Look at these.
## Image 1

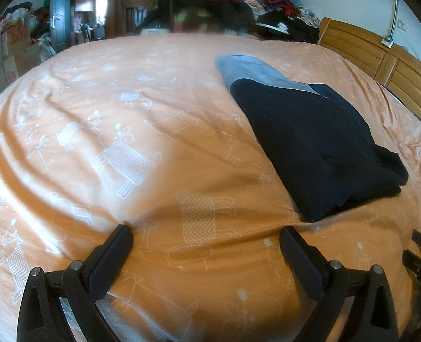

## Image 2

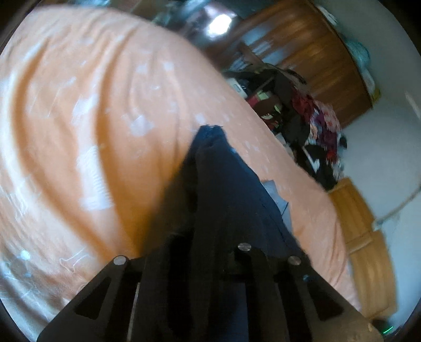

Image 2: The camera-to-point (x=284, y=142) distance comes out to 132.9 centimeters.
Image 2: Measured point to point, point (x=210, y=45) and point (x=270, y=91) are 91.6 centimeters apart.
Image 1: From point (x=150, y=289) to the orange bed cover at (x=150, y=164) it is 8.1 centimeters.
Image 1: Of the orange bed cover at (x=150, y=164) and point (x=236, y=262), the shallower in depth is point (x=236, y=262).
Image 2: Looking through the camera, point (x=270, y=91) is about 129.1 centimeters away.
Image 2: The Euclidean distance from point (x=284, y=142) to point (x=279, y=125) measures 21.3 centimeters.
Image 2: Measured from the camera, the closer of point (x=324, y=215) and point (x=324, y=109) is point (x=324, y=215).
